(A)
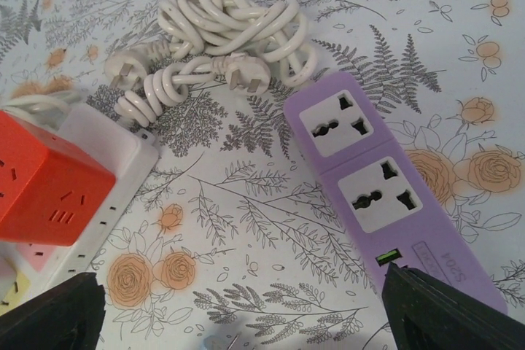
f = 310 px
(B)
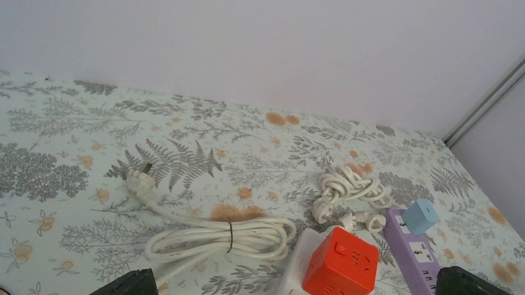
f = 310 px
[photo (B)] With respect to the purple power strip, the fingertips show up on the left side of the frame.
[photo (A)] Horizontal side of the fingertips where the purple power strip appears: right
